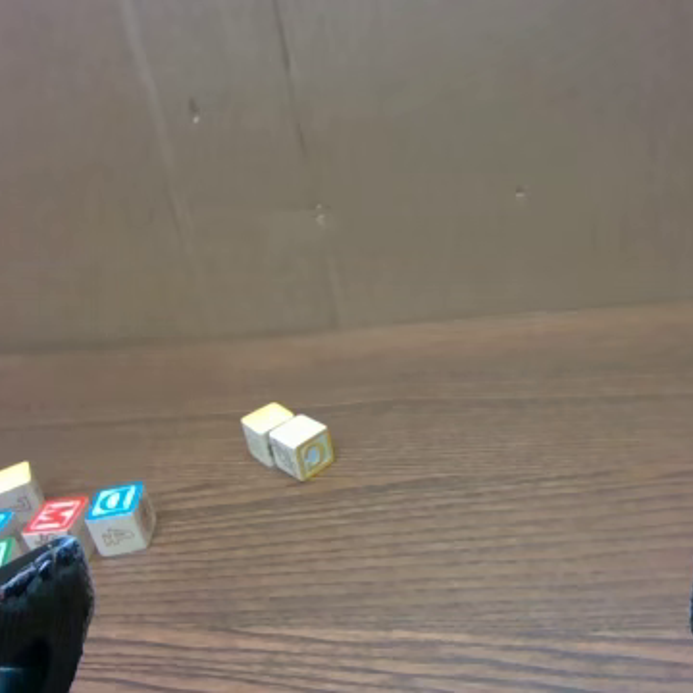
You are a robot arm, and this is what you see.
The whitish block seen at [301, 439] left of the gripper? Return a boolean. true
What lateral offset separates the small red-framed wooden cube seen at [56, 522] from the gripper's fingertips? left by 20.5 cm
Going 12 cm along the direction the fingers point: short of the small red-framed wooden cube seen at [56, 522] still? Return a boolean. true
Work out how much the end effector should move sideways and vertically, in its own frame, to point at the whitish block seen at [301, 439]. left by 6.0 cm; down by 16.5 cm
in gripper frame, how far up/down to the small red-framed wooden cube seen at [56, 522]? down by 18.7 cm
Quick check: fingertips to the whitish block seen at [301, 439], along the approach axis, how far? roughly 28.8 cm
